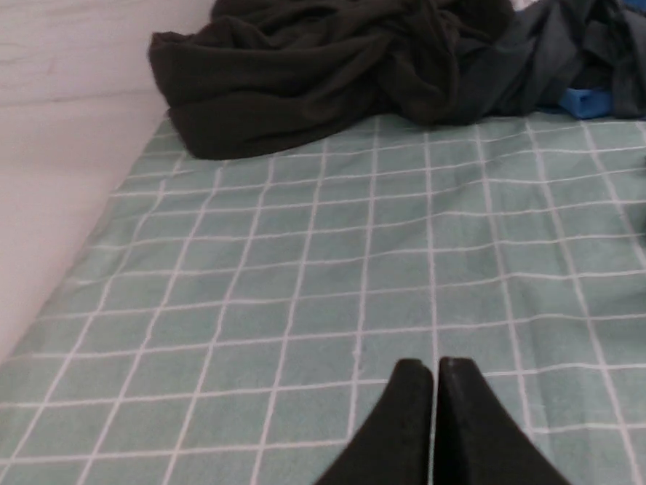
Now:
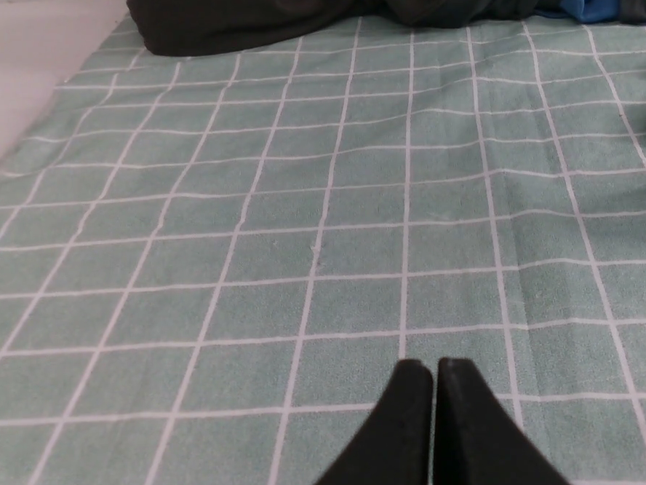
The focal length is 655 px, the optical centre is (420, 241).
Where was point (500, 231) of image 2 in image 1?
[518, 334]
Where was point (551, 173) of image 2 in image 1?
[561, 275]
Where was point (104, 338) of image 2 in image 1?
[179, 442]
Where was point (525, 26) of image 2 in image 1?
[528, 123]
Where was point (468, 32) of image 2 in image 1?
[477, 129]
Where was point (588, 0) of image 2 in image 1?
[583, 99]
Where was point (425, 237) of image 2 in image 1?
[452, 341]
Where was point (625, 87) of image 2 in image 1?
[623, 186]
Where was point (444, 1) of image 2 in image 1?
[457, 105]
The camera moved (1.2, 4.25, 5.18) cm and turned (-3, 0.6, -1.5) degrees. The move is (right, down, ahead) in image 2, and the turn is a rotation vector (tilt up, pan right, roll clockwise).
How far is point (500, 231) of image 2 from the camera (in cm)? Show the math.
In image 1: (518, 334)
Lens distortion: small
With the camera's turn undone = (518, 334) rotated by (3, -0.6, 1.5) degrees = (508, 302)
Parallax in y = 302 − 231 = 71 px
Pixels from centre = 302 − 241 = 61 px
Depth = (focal length × move down − pixels from centre × move ahead) / parallax = (655 × 4.25 − 61 × 5.18) / 71 = (2783.75 − 315.98) / 71 = 2467.77 / 71 = 34.8 cm
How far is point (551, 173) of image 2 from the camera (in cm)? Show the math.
In image 1: (561, 275)
Lens distortion: small
With the camera's turn undone = (561, 275) rotated by (3, -0.6, 1.5) degrees = (553, 244)
Parallax in y = 244 − 173 = 71 px
Pixels from centre = 244 − 241 = 3 px
Depth = (focal length × move down − pixels from centre × move ahead) / parallax = (655 × 4.25 − 3 × 5.18) / 71 = (2783.75 − 15.54) / 71 = 2768.21 / 71 = 39.0 cm
